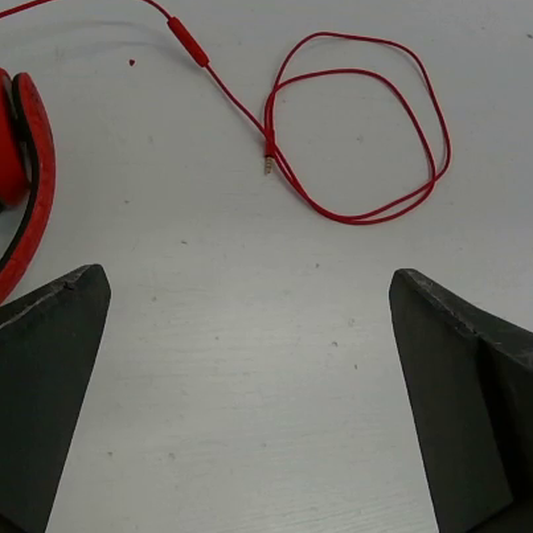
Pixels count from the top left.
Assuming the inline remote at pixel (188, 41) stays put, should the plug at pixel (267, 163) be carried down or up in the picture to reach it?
Up
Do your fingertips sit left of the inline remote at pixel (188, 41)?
No
